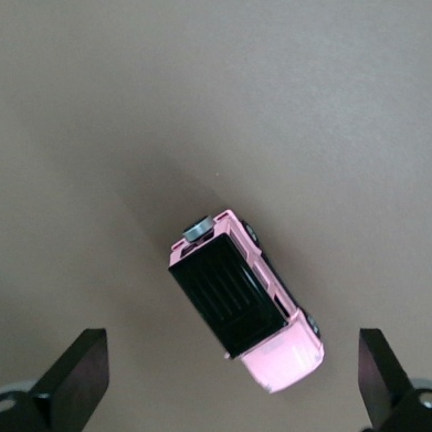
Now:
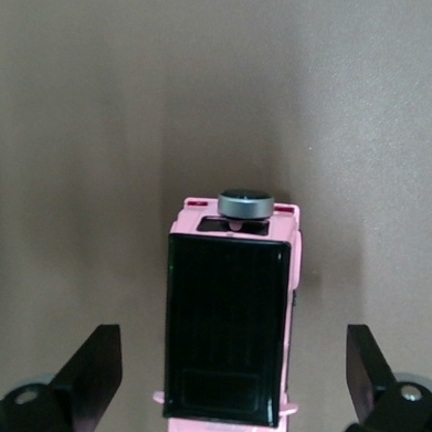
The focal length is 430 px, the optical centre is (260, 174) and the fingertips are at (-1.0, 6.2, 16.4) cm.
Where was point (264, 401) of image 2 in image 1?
[272, 314]
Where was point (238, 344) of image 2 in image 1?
[238, 296]
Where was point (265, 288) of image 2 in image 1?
[230, 261]
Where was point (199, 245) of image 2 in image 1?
[185, 263]
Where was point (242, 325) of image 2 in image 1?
[233, 286]
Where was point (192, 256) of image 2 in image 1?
[186, 271]
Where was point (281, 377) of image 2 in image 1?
[278, 297]
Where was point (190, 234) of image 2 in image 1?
[178, 262]
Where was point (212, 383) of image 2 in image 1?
[241, 325]
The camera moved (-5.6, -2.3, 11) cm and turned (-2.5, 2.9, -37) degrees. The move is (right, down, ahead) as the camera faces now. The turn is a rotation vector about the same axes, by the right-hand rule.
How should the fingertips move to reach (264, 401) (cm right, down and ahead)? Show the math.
Match in image 1: (272, 314)
Lens distortion: small
Corrected for the turn = (272, 314) rotated by (2.5, -2.9, 37) degrees = (171, 268)
Disparity in y = 268 - 401 = -133 px
Pixels from centre = 268 - 174 = 94 px
Depth = (focal length * move down - pixels from centre * move ahead) / disparity = (430 * (-2.3) - 94 * 11) / (-133) = (-989 - 1034) / (-133) = -2023 / (-133) = 15.2 cm
Right of the camera = (x - centre x) * depth / focal length = (264 - 260) * 15.2 / 430 = 0.1 cm
Down from the camera = (y - centre y) * depth / focal length = (401 - 174) * 15.2 / 430 = 8.0 cm
Offset = (right, down, depth) - fingertips = (0.1, 8.0, 15.2) - (-1.0, 6.2, 16.4) = (1.1, 1.8, -1.2) cm
Would the fingertips close on that exact spot? maybe
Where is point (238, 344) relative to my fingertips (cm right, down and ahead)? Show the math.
Match in image 1: (238, 296)
Lens distortion: small
Corrected for the turn = (238, 296) rotated by (2.5, -2.9, 37) degrees = (155, 234)
Disparity in y = 234 - 344 = -110 px
Pixels from centre = 234 - 174 = 60 px
Depth = (focal length * move down - pixels from centre * move ahead) / disparity = (430 * (-2.3) - 60 * 11) / (-110) = (-989 - 660) / (-110) = -1649 / (-110) = 15.0 cm
Right of the camera = (x - centre x) * depth / focal length = (238 - 260) * 15.0 / 430 = -0.8 cm
Down from the camera = (y - centre y) * depth / focal length = (344 - 174) * 15.0 / 430 = 5.9 cm
Offset = (right, down, depth) - fingertips = (-0.8, 5.9, 15.0) - (-1.0, 6.2, 16.4) = (0.2, -0.3, -1.4) cm
Would the fingertips close on that exact spot? yes
